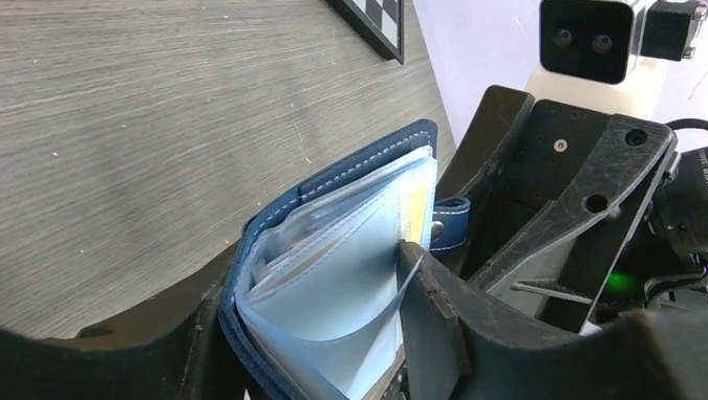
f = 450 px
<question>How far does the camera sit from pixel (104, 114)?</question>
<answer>0.255 m.</answer>
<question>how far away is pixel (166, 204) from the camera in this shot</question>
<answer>0.280 m.</answer>
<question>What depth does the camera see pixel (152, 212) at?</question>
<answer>0.272 m.</answer>
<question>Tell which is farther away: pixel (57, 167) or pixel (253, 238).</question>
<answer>Pixel (57, 167).</answer>
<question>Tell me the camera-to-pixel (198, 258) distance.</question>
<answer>0.294 m.</answer>
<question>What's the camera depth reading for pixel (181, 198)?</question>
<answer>0.290 m.</answer>
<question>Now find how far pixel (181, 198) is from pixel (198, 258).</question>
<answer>0.041 m.</answer>
